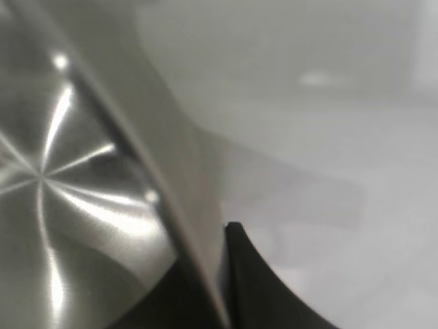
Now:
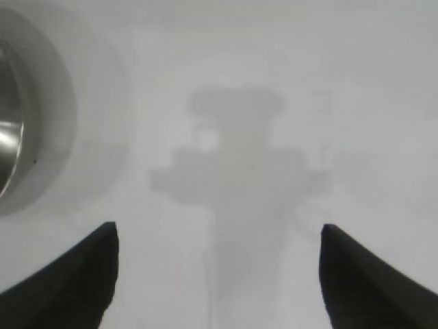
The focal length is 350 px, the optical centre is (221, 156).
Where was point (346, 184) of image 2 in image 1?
out of view
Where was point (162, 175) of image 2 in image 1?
out of view
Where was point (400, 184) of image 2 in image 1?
out of view
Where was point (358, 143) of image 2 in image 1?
out of view
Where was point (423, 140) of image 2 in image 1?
out of view
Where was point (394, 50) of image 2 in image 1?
out of view
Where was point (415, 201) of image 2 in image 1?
out of view
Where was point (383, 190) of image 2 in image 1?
out of view
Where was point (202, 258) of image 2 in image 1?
out of view
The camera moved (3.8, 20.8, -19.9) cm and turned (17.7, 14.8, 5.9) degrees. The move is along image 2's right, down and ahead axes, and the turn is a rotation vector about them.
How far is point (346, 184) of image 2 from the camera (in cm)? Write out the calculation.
Match in image 1: out of view, so can't triangulate
Depth ≈ 37.7 cm
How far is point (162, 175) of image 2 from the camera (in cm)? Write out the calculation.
Match in image 1: out of view, so can't triangulate
Depth ≈ 38.4 cm
